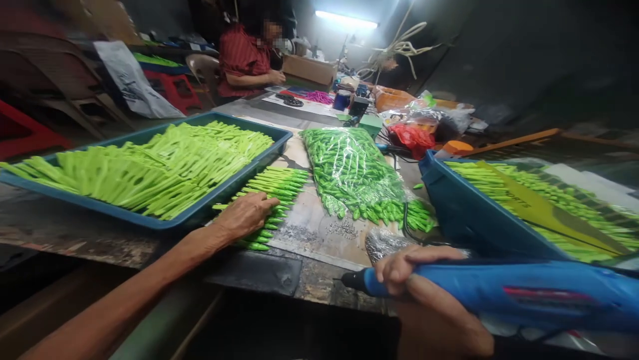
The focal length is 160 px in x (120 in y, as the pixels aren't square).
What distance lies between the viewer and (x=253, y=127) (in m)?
0.512

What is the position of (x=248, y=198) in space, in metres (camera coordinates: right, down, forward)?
(-0.106, 0.038, 0.248)

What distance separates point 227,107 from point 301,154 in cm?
51.7

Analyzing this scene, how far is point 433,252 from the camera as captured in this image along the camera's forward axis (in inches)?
5.35

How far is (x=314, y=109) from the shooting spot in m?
0.942

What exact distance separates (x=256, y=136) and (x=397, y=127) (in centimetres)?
74.2

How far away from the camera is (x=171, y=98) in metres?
1.633

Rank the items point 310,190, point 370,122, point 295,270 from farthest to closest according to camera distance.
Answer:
point 370,122 → point 310,190 → point 295,270

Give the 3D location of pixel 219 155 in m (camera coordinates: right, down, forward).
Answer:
(-0.209, -0.073, 0.345)

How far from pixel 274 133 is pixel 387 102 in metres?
1.503

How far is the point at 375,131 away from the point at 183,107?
83.42 inches

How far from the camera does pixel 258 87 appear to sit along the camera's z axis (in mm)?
1112

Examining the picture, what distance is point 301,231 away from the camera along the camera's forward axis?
31.0 centimetres

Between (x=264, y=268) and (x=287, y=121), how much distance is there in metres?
0.746

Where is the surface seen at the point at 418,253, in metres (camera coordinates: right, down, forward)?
(0.090, 0.085, 0.137)

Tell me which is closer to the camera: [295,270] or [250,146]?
[295,270]

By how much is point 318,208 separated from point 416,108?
95.3cm

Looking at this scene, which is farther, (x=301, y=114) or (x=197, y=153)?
(x=301, y=114)

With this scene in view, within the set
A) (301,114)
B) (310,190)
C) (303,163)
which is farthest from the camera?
(301,114)

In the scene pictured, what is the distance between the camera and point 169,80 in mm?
1454

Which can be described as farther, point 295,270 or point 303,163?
point 303,163

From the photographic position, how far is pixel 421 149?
0.757m

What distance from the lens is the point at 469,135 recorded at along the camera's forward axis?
6.652ft
